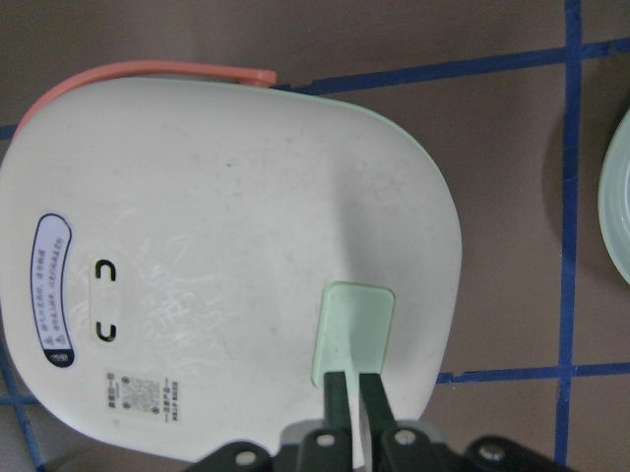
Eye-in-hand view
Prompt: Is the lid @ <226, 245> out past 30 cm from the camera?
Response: no

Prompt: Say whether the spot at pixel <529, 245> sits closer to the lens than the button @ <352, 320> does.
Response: no

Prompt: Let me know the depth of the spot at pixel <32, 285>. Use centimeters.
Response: The camera is 17.2 cm from the spot at pixel <32, 285>.

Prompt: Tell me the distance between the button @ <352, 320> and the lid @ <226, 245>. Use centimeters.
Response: I'd say 5.2 cm.

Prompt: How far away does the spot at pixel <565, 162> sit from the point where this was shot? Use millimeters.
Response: Estimated at 316 mm.

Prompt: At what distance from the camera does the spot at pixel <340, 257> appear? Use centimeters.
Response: About 15.9 cm.

